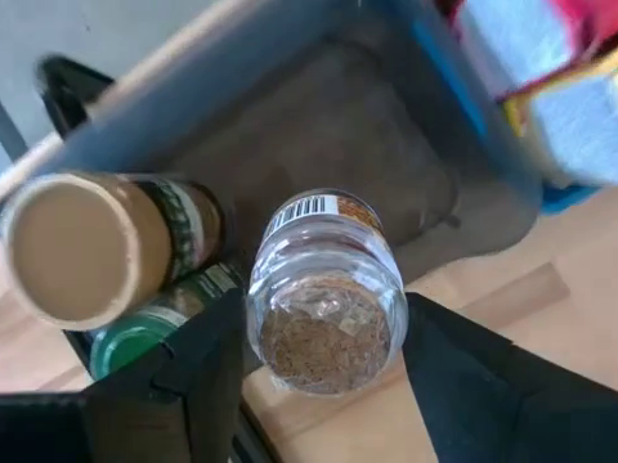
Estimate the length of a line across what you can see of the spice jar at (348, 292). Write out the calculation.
Physical size ≈ 3.5 cm
Opposite edges: (247, 292), (403, 292)
Size in the image = 403 - 247 = 156 px
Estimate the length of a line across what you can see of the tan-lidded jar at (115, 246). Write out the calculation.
Physical size ≈ 5.6 cm
Opposite edges: (75, 173), (147, 302)
Size in the image = √((147 - 75)² + (302 - 173)²) = 148 px
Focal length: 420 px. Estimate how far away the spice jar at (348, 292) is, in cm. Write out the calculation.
Distance = focal length · physical size / size in the image = 420 · 3.5 / 156 = 9.4 cm
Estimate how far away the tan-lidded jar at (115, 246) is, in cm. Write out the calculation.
Distance = focal length · physical size / size in the image = 420 · 5.6 / 148 = 15.9 cm
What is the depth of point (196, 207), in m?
0.207
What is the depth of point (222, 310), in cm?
9.2
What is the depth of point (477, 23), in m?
0.160
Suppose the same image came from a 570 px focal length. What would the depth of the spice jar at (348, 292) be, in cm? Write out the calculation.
Distance = focal length · physical size / size in the image = 570 · 3.5 / 156 = 12.8 cm
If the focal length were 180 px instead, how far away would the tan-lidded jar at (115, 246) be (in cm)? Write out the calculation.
Distance = focal length · physical size / size in the image = 180 · 5.6 / 148 = 6.8 cm
